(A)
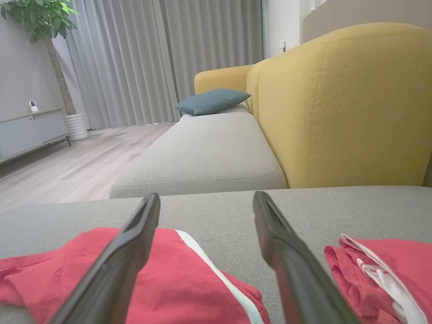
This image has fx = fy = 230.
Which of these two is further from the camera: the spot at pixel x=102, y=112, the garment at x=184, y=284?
The spot at pixel x=102, y=112.

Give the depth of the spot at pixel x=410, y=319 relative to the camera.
0.18 m.

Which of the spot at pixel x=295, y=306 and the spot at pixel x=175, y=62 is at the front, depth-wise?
The spot at pixel x=295, y=306.

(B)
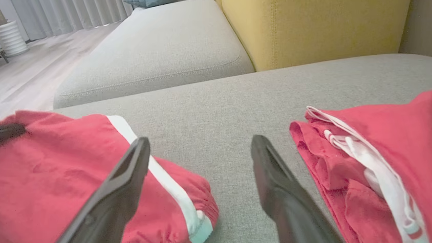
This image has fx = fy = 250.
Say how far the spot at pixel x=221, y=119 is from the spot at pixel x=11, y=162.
0.23 m.

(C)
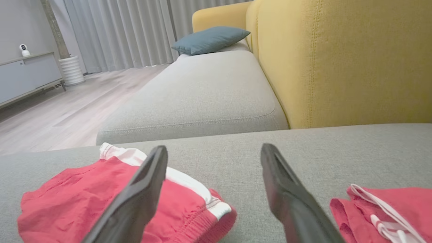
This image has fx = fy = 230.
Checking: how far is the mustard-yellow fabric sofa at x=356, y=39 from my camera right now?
0.46 m.

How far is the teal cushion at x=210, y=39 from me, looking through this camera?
1.69 m.

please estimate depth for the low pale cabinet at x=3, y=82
2.13 m.

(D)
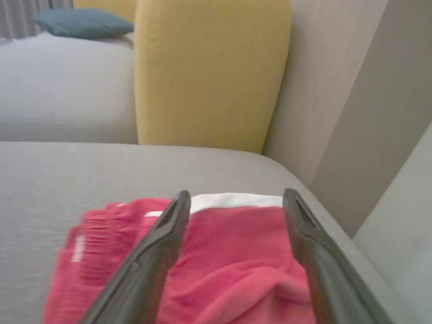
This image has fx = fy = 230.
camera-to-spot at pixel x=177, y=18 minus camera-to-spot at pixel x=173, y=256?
0.33 m.

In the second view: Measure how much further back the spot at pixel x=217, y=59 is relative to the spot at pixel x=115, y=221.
0.58 m.

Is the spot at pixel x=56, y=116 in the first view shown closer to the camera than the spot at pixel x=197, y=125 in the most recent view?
Nope.

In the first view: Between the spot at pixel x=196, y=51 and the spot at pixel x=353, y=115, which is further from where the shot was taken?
The spot at pixel x=196, y=51.

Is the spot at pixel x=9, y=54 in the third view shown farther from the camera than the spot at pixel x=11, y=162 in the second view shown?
Yep.

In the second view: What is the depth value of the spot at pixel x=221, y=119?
0.33 m.

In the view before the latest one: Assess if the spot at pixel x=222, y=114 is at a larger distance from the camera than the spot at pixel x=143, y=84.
Nope.

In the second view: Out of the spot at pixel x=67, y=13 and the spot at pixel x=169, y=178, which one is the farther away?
The spot at pixel x=67, y=13.

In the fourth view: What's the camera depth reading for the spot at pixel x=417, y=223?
0.45 m.

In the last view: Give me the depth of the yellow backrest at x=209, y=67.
0.46 m.

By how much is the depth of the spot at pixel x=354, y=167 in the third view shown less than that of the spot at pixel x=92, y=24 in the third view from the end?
3.22 m.

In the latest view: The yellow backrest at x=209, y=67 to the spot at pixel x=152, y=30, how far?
0.12 m.

